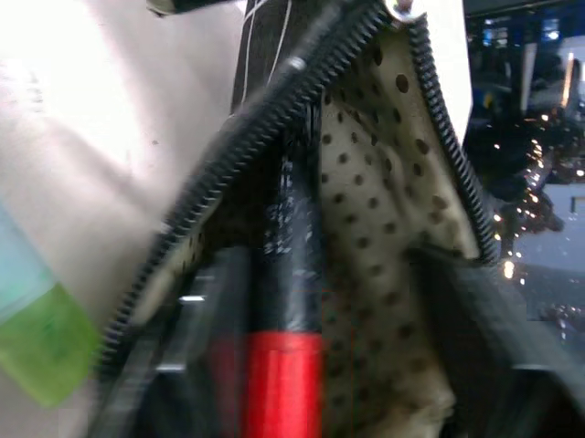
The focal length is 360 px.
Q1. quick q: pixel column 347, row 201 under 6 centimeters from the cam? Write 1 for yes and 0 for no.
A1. 0

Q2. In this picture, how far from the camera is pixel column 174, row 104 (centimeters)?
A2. Approx. 15.3 centimeters.

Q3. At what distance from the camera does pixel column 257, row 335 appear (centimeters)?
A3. Approx. 8.0 centimeters.

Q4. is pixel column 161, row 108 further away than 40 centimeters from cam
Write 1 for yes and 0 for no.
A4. 0

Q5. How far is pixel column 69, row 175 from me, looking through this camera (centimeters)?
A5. Approx. 12.1 centimeters.

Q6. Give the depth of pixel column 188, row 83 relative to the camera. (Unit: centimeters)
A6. Approx. 15.8 centimeters.

